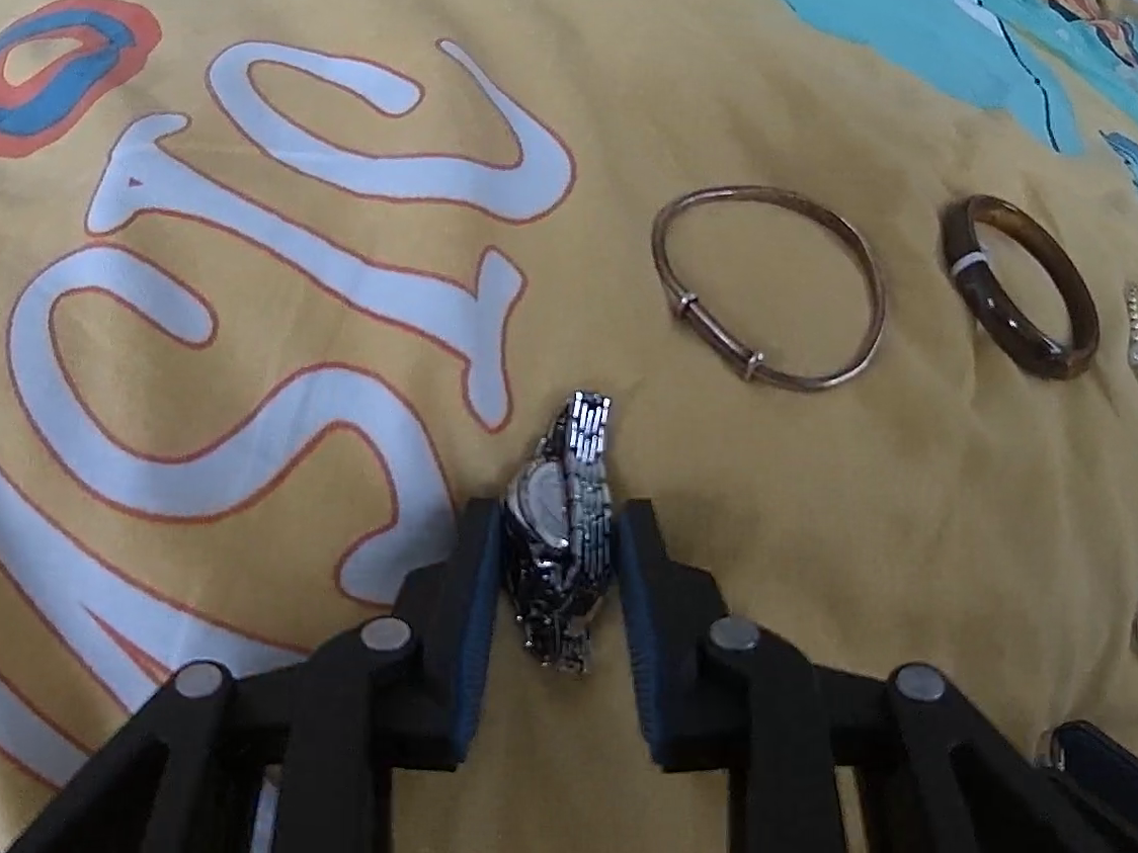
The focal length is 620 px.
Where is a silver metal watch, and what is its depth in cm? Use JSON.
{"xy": [561, 566], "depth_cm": 10.3}
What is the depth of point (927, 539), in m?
0.12
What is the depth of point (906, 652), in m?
0.10
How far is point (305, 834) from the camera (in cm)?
4.3
